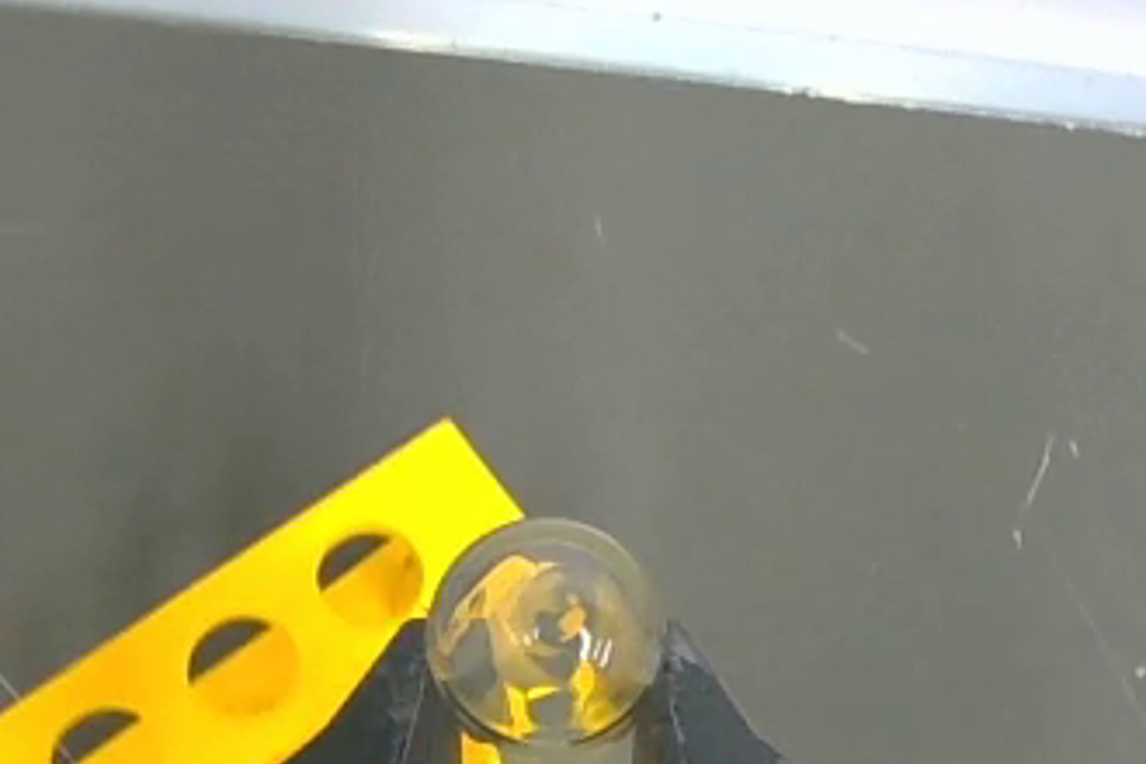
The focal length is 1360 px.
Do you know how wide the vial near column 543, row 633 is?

2.3 centimetres

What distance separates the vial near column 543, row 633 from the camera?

13.2 centimetres

